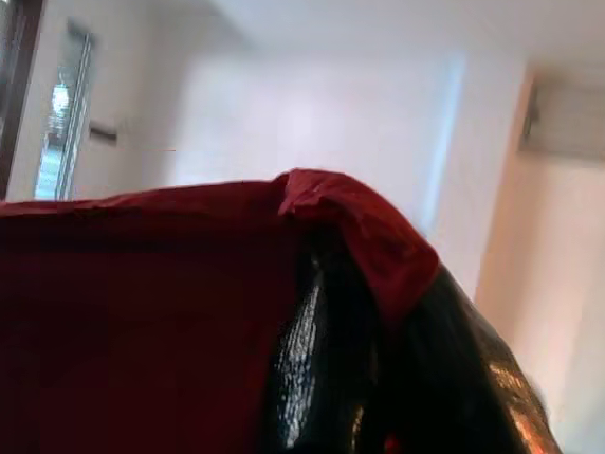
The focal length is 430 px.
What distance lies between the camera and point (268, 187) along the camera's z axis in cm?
9.5

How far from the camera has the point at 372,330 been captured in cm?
6.0

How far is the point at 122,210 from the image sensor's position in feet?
0.332

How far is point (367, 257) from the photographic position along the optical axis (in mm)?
68

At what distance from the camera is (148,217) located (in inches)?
3.91
